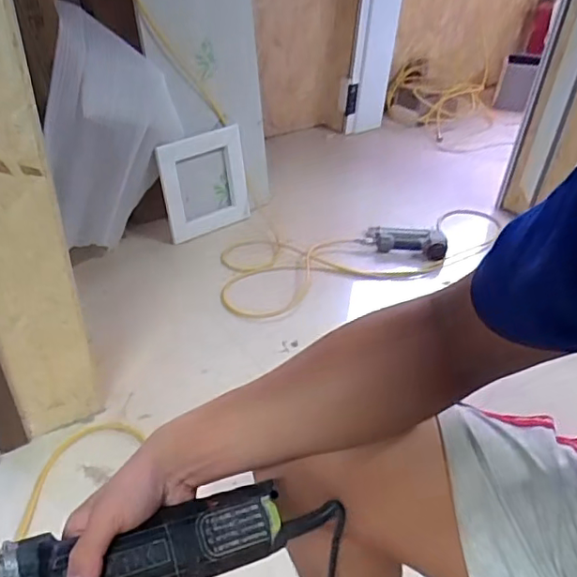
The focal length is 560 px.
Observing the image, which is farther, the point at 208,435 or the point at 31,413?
the point at 31,413

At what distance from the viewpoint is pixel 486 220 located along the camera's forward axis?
6.730 feet

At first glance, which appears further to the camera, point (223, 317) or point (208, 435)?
point (223, 317)

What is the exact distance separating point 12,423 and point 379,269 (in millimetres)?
1119

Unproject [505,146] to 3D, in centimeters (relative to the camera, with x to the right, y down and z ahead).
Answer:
(91.8, -59.6, 263.3)

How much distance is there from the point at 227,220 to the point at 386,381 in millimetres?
1565

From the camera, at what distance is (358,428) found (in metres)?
0.448

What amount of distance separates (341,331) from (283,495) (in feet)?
0.526

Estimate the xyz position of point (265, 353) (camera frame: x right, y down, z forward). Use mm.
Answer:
(-60, 167, 1398)

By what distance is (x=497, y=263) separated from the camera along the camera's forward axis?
370 millimetres

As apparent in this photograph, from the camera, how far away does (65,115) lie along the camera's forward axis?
144.9cm

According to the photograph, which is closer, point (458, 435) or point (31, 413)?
point (458, 435)

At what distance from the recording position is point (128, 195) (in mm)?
1717

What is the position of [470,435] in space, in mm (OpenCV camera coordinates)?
(152, 127, 489)

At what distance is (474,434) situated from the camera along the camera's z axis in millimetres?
492

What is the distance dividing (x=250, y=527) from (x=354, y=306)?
1262 millimetres

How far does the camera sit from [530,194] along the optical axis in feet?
6.524

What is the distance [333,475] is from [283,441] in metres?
0.073

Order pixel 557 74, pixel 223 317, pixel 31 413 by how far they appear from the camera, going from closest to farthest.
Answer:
pixel 31 413 → pixel 223 317 → pixel 557 74

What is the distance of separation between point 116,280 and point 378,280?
0.767 m

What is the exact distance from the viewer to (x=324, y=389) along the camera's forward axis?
0.434m

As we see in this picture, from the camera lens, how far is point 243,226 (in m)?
1.878

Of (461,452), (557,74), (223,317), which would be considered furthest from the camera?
(557,74)
